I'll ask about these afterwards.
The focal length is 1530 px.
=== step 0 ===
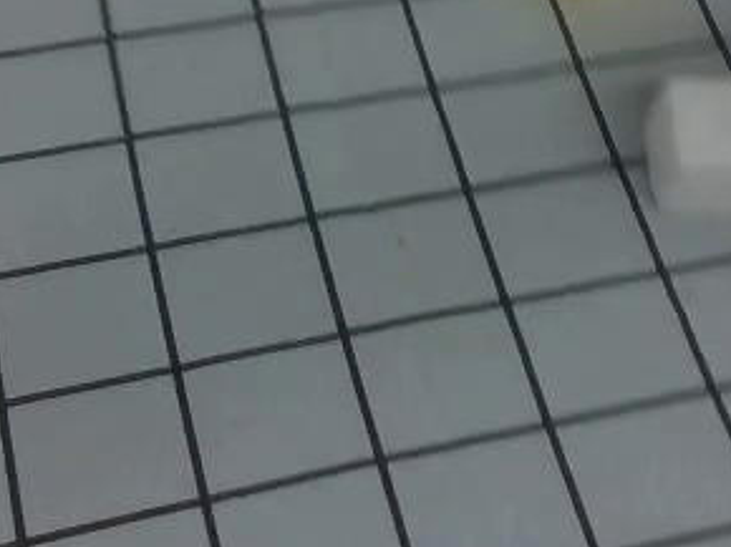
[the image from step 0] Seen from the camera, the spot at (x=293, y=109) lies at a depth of 19.5 inches.
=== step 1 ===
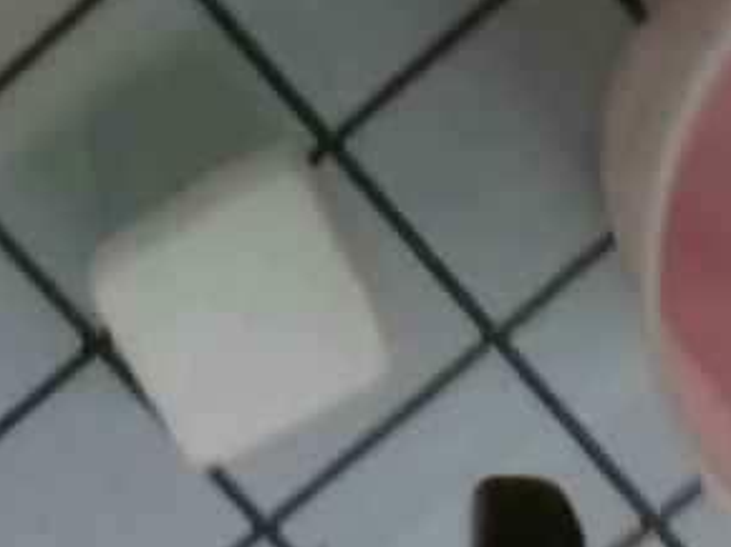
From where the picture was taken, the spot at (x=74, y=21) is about 9.2 inches away.
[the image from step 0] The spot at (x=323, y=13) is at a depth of 20.4 inches.
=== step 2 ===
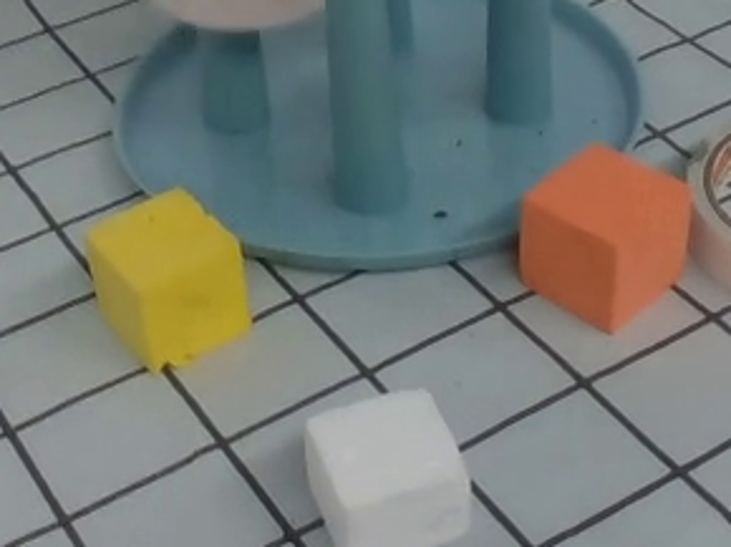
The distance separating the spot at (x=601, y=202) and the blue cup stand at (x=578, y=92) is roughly 4.6 inches.
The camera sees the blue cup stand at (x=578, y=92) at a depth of 21.9 inches.
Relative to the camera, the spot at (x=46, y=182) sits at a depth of 21.9 inches.
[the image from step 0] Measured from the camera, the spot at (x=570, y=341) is 17.7 inches away.
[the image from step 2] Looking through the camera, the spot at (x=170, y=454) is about 17.1 inches away.
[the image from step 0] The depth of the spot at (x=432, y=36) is 19.9 inches.
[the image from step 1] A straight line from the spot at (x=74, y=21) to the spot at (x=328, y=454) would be 3.1 inches long.
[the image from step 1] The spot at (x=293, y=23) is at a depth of 9.3 inches.
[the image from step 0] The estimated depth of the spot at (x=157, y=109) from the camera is 19.4 inches.
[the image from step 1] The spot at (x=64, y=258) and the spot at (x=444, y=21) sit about 2.8 inches from each other.
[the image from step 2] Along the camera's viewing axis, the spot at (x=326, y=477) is 15.3 inches out.
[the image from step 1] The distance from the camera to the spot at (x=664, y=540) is 9.9 inches.
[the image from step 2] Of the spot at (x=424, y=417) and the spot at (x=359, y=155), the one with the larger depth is the spot at (x=359, y=155).
